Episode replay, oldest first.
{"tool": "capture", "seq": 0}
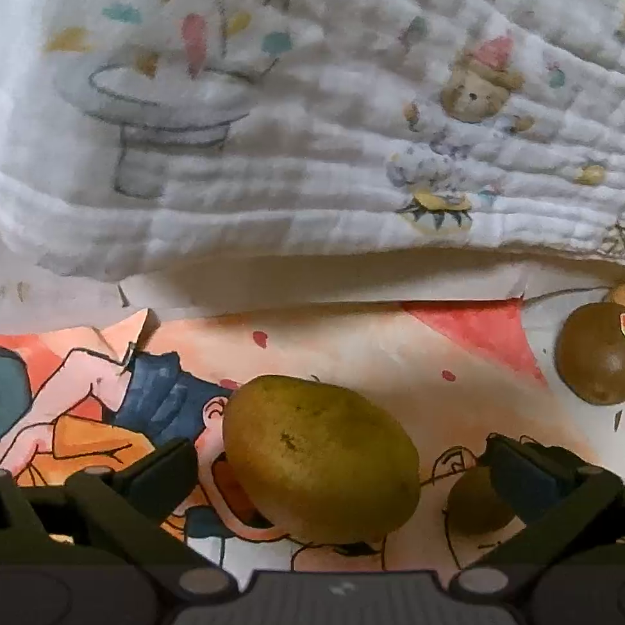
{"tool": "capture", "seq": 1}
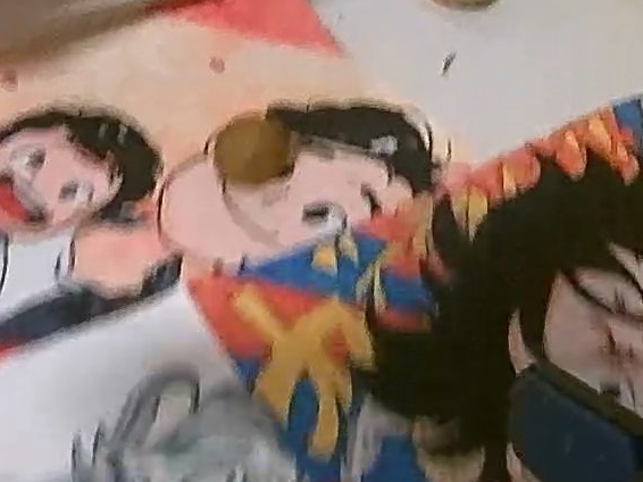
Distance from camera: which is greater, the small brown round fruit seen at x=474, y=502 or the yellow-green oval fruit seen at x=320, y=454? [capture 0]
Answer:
The small brown round fruit
